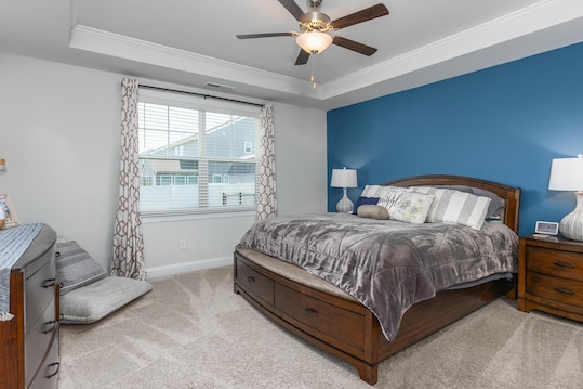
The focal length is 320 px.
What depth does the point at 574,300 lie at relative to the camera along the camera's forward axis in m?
2.36

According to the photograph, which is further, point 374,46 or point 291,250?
point 374,46

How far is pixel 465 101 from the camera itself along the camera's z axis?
3624mm

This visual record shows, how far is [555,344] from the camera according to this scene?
2.10 m

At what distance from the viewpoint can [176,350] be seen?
7.26ft

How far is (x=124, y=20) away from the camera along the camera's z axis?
2.97 m

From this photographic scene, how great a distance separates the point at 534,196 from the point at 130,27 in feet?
13.7

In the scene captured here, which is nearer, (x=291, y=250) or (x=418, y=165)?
(x=291, y=250)

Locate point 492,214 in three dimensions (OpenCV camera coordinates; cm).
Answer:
(198, 19, 306)

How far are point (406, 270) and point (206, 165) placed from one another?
3247 millimetres

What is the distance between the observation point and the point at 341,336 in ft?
6.33

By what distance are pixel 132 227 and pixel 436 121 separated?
12.4ft

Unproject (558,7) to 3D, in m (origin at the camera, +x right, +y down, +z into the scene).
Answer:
(2.09, -1.46, 2.43)

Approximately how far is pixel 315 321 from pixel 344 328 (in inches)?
10.4

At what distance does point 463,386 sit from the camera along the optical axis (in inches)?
67.1

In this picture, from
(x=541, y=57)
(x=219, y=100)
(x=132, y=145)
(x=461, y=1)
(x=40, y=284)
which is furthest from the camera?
(x=219, y=100)

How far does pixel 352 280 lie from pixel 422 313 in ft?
1.90

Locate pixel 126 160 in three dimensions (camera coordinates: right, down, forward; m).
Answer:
(-1.83, -0.37, 3.75)

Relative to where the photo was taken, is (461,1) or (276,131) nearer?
(461,1)

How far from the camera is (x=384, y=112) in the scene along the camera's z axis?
4.56 m

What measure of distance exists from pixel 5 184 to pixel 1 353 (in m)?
2.89

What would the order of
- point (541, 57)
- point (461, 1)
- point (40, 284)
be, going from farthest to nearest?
point (541, 57) > point (461, 1) > point (40, 284)

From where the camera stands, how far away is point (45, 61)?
137 inches
